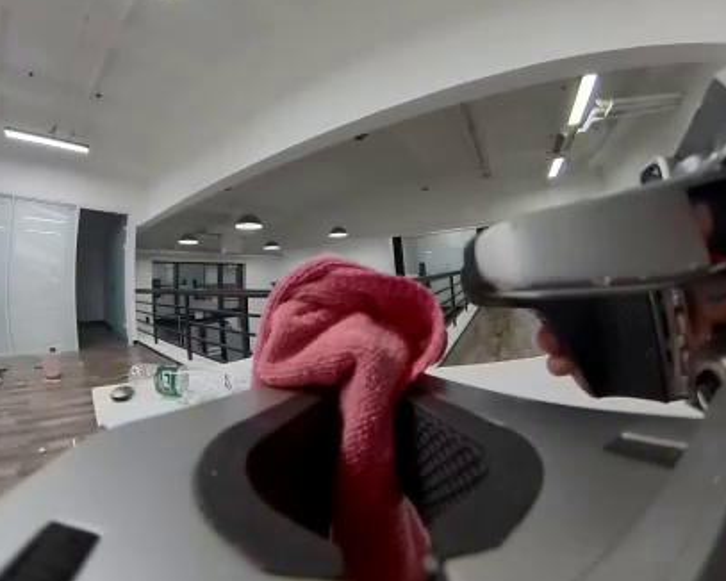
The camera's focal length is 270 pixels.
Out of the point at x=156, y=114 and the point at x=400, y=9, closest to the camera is the point at x=400, y=9.
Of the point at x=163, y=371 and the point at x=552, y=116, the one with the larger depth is the point at x=552, y=116.
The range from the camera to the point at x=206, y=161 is 2.53 metres.
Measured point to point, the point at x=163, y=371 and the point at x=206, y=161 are 2.80 metres apart.
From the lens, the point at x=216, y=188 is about 2.56 metres away.
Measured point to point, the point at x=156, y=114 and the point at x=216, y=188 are 1.95 metres apart.
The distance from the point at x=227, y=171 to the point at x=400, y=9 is 2.13 metres.
